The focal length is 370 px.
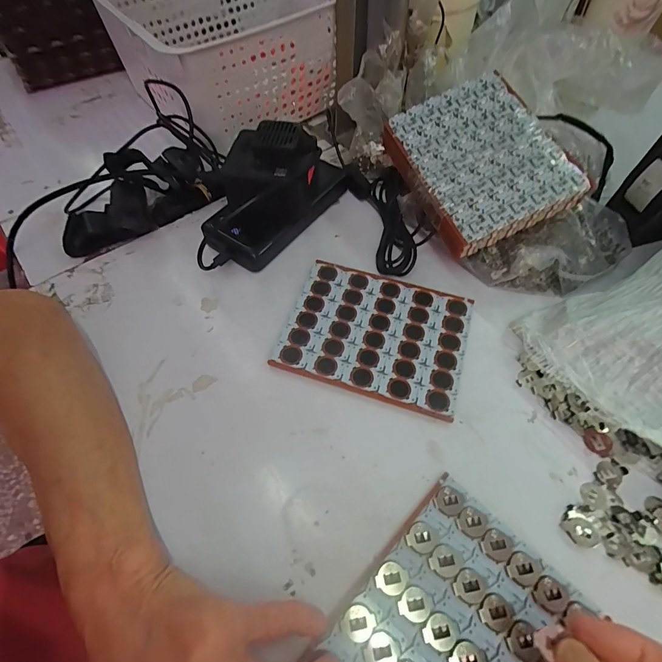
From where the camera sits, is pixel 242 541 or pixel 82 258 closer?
pixel 242 541

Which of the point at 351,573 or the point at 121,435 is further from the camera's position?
the point at 121,435

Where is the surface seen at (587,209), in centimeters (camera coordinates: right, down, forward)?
(26.0, -12.3, 37.6)

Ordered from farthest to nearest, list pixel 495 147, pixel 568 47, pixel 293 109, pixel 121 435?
pixel 293 109 > pixel 568 47 > pixel 495 147 > pixel 121 435

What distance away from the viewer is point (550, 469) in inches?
10.27

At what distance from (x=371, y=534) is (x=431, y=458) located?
2.58 inches

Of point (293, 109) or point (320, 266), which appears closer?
point (320, 266)

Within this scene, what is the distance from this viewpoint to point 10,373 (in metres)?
0.241

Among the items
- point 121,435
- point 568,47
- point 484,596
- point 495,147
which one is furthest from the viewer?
point 568,47

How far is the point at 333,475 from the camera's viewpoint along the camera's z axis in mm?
258

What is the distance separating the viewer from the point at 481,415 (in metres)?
0.281

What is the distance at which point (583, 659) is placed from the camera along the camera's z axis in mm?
162

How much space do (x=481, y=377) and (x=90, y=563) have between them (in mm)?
282

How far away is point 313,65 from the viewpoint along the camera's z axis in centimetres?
43.4

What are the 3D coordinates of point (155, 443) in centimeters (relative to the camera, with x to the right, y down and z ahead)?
(-12.5, 8.1, 26.6)

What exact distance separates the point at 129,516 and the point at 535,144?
409 mm

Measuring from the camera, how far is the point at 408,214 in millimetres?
374

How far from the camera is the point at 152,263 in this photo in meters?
0.362

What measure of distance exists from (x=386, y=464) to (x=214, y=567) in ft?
0.414

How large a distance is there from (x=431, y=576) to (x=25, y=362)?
0.954ft

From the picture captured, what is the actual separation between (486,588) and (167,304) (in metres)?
0.319

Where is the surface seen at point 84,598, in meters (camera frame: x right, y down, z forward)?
(-0.130, 0.141, 0.196)

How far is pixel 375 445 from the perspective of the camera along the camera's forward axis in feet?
0.875
